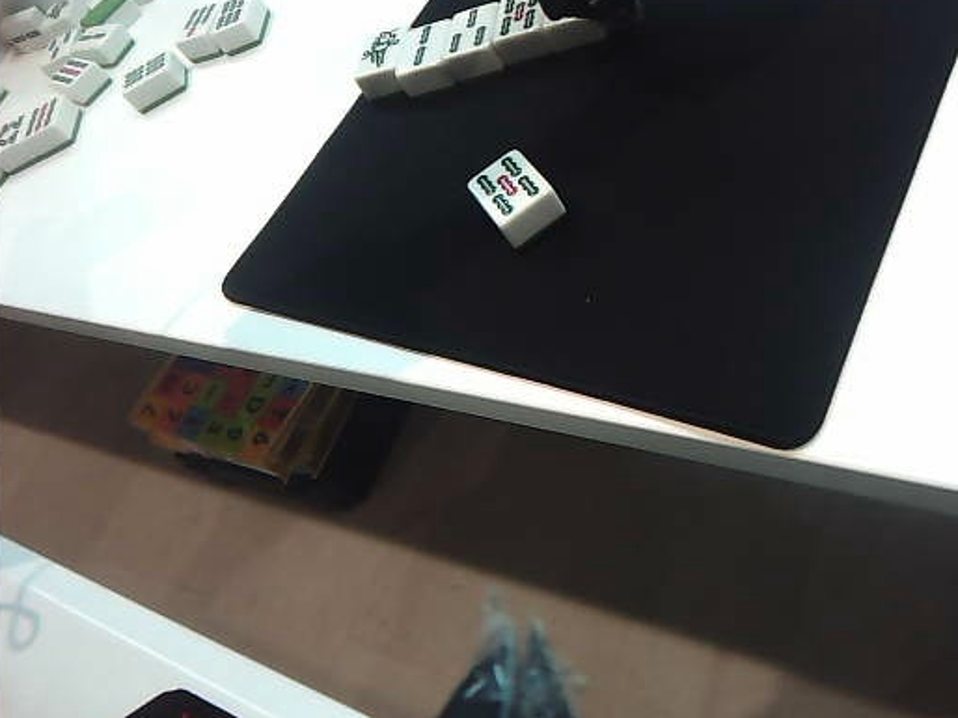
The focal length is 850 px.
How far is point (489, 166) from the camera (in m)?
0.434
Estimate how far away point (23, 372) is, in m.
1.951
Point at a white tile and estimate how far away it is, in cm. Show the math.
Pixel: (513, 191)
Opposite edges: (491, 217), (543, 176)
Apparent span = √((543 - 491)² + (217 - 176)²) = 66 px
Real span ≈ 3.2 cm
Depth = focal length × real span / apparent span = 850 × 3.2 / 66 = 41.2 cm
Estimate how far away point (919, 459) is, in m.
0.294
